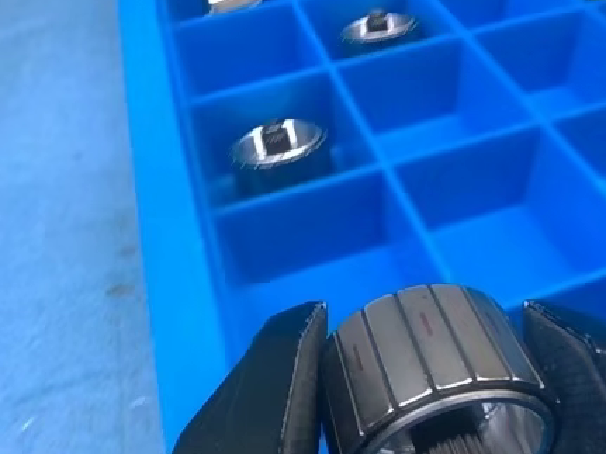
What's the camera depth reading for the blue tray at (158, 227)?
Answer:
roughly 5.0 in
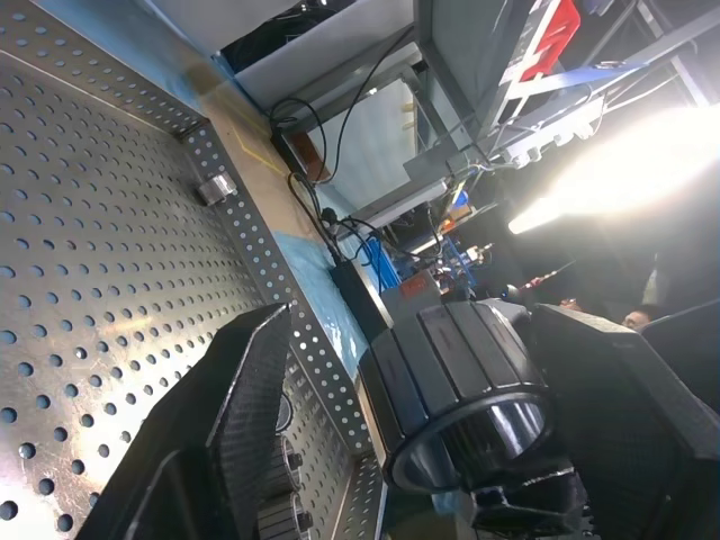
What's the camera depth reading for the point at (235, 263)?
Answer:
roughly 17.1 in
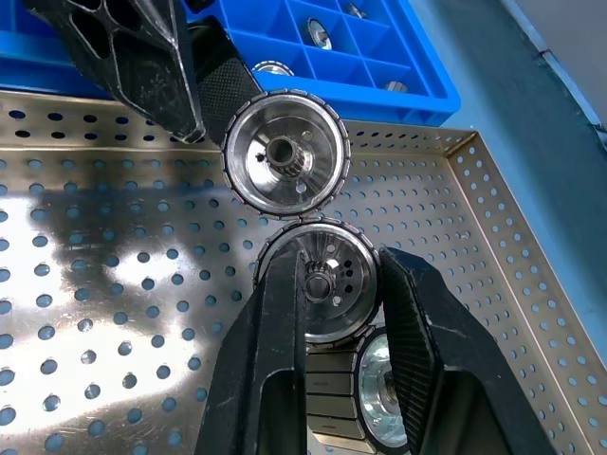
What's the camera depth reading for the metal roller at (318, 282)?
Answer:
roughly 4.0 in
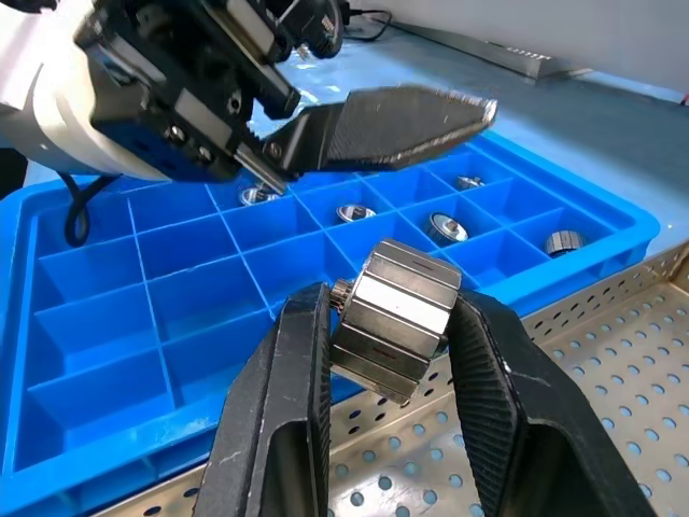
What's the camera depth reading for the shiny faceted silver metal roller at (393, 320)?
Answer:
roughly 3.5 in
